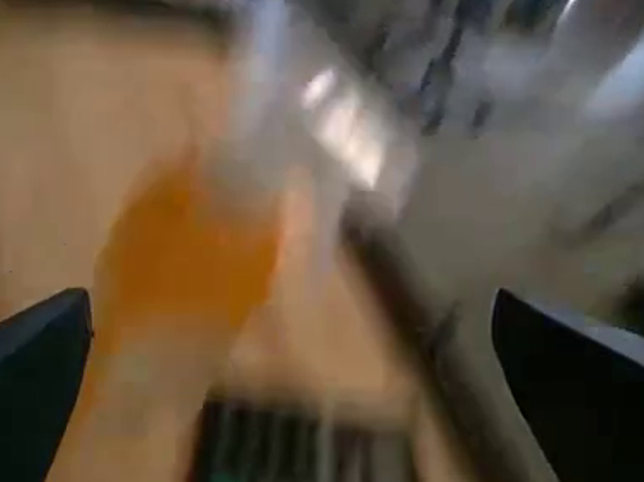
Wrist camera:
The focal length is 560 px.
**If rows were numbered upward starting from the bottom edge, which of the orange spray bottle at (x=181, y=268) or the black calculator would be in a higher-numbered row?**
the orange spray bottle

**If a spotlight sweeping sideways lit the orange spray bottle at (x=181, y=268) first and then the black calculator, which way was it moving, right or left?**
right

**Cutting a strip off one side of this photo to lose the black calculator but keep the orange spray bottle at (x=181, y=268), which side should I cut, left or right?**
right

